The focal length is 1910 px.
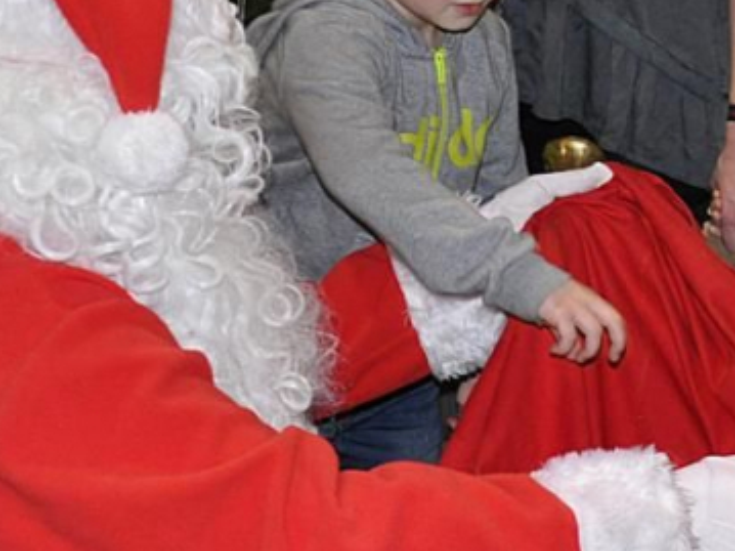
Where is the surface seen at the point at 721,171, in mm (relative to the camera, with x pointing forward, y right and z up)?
(2699, 499, 147)

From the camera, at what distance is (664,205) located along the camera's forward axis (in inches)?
97.7

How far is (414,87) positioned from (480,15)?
13 cm

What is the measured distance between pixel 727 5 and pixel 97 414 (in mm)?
1405

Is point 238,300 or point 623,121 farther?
point 623,121

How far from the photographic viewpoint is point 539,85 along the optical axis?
9.22ft

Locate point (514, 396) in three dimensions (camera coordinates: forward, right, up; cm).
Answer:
(244, 19, -15)

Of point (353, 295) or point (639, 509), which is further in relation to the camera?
point (353, 295)

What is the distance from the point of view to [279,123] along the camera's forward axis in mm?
2564

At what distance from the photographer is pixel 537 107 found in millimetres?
2830

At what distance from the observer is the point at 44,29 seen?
70.8 inches

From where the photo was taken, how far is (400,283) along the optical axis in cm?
248

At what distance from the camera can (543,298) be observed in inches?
85.5

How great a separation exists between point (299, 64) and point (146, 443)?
2.95 ft

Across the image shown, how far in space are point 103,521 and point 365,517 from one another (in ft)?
0.75

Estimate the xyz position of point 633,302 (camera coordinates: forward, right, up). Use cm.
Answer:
(242, 34, -3)

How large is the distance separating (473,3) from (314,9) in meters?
0.21

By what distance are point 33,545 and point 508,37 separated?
128 cm

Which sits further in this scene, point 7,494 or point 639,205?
point 639,205

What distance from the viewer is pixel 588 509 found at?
71.4 inches

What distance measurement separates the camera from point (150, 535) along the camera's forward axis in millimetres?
1644
